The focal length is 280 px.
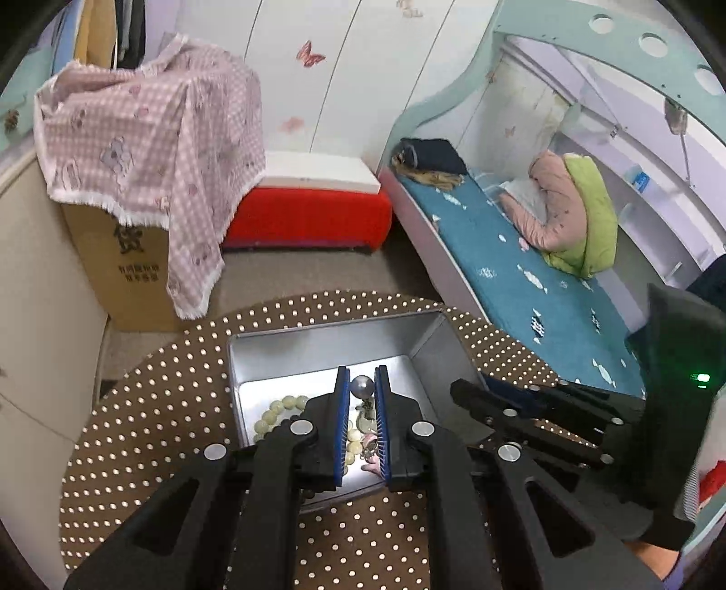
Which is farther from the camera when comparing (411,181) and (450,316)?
(411,181)

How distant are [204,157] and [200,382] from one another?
55.7 cm

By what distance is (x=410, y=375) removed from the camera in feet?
0.753

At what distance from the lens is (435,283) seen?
1036 mm

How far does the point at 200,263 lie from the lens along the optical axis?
568mm

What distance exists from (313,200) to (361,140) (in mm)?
490

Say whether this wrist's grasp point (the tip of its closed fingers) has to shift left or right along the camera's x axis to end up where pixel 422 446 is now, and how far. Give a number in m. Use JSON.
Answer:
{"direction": "right", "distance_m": 0.017}

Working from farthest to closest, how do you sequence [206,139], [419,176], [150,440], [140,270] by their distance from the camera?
[419,176], [140,270], [206,139], [150,440]

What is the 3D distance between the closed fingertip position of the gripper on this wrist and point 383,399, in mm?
36

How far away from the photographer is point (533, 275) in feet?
3.340

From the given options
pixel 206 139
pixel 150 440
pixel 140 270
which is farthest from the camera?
pixel 140 270

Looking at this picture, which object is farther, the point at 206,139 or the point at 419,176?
the point at 419,176

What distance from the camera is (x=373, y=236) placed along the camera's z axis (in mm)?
1342

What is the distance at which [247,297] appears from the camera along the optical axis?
1072 millimetres

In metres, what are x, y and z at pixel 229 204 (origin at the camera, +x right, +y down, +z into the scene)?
(-0.438, -0.322, 0.793)

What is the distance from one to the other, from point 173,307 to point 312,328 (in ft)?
2.865

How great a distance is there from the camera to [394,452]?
0.236 ft

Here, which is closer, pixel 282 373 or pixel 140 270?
pixel 282 373

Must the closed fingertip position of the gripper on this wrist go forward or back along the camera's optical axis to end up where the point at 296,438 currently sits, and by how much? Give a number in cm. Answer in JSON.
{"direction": "back", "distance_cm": 5.9}

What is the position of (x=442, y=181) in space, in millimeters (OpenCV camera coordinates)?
(374, -588, 1221)

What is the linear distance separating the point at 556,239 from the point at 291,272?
1.257 meters

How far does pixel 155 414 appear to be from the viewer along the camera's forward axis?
5.78 inches

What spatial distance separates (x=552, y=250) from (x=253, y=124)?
143.3 centimetres

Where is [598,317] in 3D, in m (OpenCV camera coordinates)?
(1.149, 0.067, 1.024)

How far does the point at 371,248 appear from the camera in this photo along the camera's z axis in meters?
1.414

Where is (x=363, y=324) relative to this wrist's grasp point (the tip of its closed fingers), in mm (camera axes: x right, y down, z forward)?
(0, -22, 40)

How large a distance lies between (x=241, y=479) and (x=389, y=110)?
1.492m
